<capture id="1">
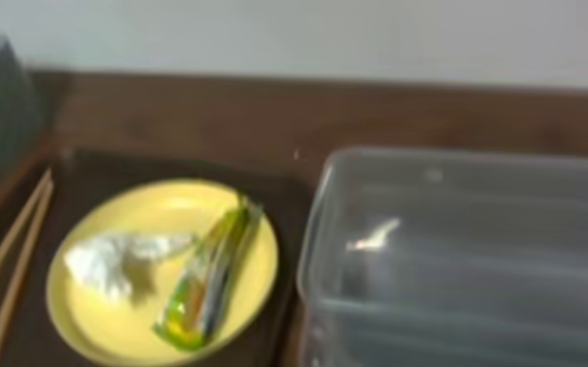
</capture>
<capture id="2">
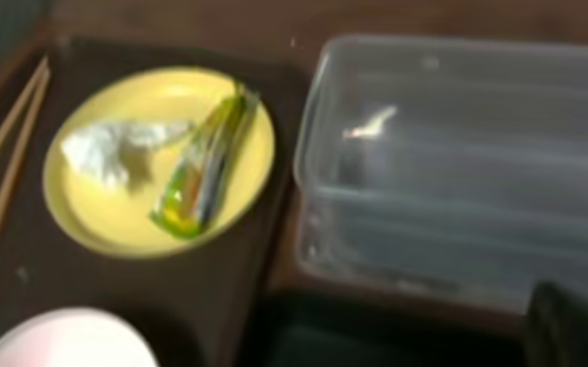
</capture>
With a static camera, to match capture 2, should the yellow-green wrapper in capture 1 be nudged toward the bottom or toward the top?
Toward the top.
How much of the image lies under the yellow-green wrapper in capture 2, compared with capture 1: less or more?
More.
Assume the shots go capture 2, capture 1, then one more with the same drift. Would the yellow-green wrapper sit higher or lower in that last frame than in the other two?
Lower.
